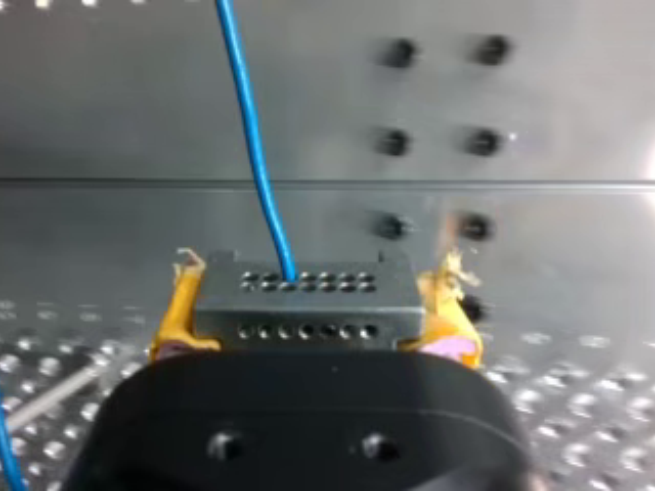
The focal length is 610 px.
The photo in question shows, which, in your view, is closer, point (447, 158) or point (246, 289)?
point (246, 289)

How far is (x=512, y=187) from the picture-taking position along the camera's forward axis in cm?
22.0

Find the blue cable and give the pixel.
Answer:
(252, 144)

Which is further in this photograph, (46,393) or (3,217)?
(3,217)

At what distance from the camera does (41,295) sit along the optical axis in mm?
260

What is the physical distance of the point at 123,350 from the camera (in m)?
0.258

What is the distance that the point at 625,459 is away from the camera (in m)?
0.231

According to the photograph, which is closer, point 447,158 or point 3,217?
point 447,158

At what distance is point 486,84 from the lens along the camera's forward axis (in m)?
0.216

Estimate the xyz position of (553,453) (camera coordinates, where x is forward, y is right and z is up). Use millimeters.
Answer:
(235, 85, -79)

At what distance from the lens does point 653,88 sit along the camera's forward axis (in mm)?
208

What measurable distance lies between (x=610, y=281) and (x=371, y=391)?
172mm

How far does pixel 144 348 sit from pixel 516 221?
158mm

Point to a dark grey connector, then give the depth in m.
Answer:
[303, 316], 0.110 m

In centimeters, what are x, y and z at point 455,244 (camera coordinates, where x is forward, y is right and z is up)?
(22.7, 4.7, 0.0)

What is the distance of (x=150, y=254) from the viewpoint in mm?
248

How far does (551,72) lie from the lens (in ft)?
0.695

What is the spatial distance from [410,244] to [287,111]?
68mm
